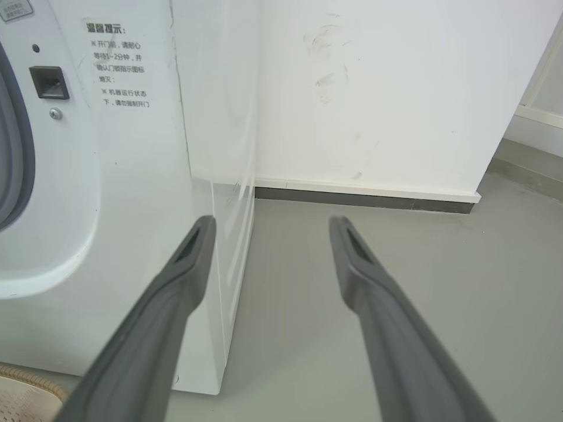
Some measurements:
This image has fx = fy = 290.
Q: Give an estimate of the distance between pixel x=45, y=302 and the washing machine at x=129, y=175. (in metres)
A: 0.235 m.
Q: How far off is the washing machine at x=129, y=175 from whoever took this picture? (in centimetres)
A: 21.1 cm.
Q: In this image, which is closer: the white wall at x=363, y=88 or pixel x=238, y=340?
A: Pixel x=238, y=340.
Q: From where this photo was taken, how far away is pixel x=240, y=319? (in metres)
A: 0.594 m.
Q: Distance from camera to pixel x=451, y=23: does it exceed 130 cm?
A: No.
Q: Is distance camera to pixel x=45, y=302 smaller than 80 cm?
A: Yes.
